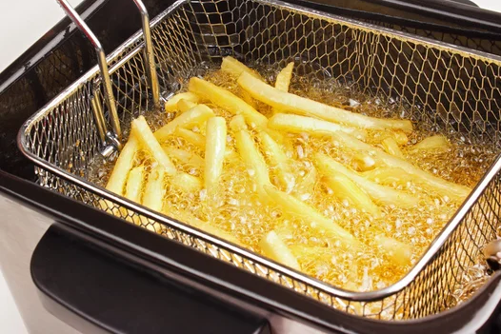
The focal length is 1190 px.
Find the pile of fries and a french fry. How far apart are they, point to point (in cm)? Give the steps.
Pile of fries: at (290, 177), depth ≈ 54.7 cm
French fry: at (314, 107), depth ≈ 56.8 cm
Offset across the image ≈ 3.5 cm
Depth offset = 56.8 − 54.7 = 2.1 cm
Distance = √(offset across the image² + depth offset²) = √(3.5² + 2.1²) = 4.1 cm
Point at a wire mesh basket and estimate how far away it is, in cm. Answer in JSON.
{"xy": [324, 57], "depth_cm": 62.2}
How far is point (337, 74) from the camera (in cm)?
62.3
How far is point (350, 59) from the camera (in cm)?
61.2
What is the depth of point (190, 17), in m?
0.64
